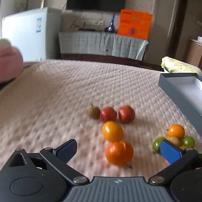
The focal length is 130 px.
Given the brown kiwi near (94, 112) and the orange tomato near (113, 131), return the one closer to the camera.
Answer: The orange tomato.
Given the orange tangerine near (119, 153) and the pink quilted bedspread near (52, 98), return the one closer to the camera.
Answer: The orange tangerine.
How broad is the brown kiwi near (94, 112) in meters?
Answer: 0.026 m.
